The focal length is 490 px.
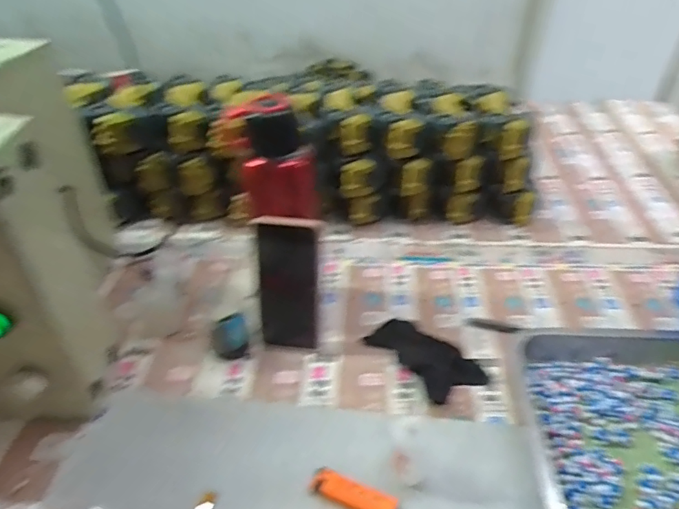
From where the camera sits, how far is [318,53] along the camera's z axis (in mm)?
1904

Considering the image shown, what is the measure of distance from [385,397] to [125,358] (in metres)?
0.300

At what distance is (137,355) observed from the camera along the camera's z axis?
23.45 inches

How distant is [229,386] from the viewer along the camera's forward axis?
55.8 cm

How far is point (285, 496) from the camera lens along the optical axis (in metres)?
0.449

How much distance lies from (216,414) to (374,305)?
23.7 centimetres

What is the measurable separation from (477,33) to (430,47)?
213mm

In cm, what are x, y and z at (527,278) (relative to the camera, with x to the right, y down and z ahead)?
(27.0, 3.5, 68.6)

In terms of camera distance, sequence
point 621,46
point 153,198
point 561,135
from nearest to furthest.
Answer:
point 153,198 < point 561,135 < point 621,46

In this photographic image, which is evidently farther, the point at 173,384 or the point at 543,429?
the point at 173,384

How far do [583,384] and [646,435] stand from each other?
0.077 m

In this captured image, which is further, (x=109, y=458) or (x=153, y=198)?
(x=153, y=198)

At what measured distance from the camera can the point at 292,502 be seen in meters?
0.445

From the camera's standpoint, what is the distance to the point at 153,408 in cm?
52.8

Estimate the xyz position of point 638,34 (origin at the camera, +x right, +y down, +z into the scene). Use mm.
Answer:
(1149, -842, 1832)

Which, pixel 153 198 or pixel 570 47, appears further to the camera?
pixel 570 47

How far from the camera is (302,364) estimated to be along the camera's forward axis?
1.887 feet

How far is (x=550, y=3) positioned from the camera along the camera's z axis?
187.0 cm

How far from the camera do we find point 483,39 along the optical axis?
6.867 ft

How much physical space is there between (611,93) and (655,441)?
6.239 feet

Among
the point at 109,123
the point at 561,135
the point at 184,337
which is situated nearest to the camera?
the point at 184,337

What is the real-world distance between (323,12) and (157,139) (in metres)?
1.270

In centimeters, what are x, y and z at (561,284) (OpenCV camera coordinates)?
(31.4, 4.3, 67.3)
